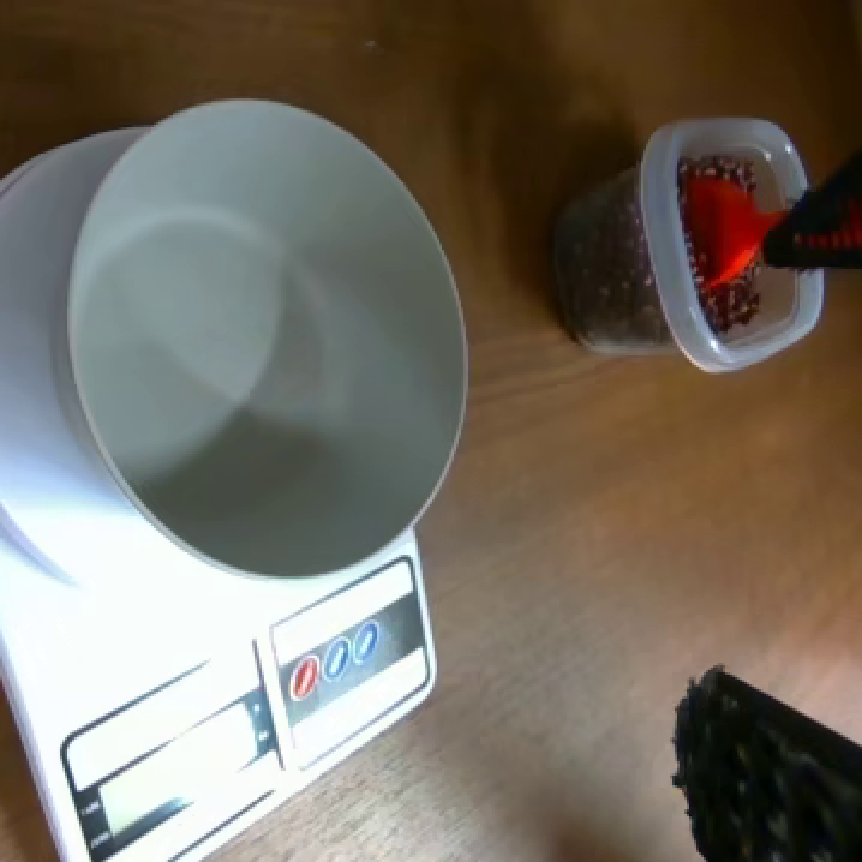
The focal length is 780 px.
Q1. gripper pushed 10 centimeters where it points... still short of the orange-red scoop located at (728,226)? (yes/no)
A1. yes

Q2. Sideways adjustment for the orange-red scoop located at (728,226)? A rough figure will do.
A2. right by 21 centimeters

